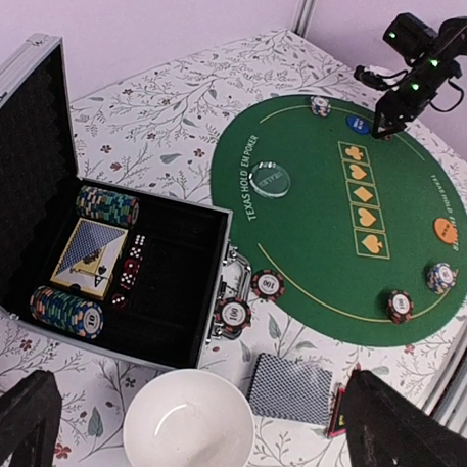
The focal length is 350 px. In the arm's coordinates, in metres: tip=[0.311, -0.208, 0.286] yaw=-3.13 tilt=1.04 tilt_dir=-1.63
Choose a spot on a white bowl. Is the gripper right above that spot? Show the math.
White bowl: at (190, 418)
Going straight down, the gripper lands at: (173, 413)
Offset right in the picture ~ 0.018 m
Offset up in the picture ~ -0.005 m
Picture right, in the arm's axes = (cos(yaw), sin(yaw)) = (cos(-3.13), sin(-3.13)) = (-1.000, -0.012)
Picture up, in the arm's axes = (-sin(yaw), cos(yaw)) = (0.012, -1.000)
Move = offset right * picture right + offset up * picture up = 0.018 * (-1.000, -0.012) + (-0.005) * (0.012, -1.000) = (-0.018, 0.005) m
Target = tip + move = (0.311, -0.208) + (-0.018, 0.005) = (0.293, -0.203) m
Length of the move = sqrt((-0.018)**2 + 0.005**2) = 0.019 m
Lined up (within 0.02 m)? 0.019 < 0.02, so yes
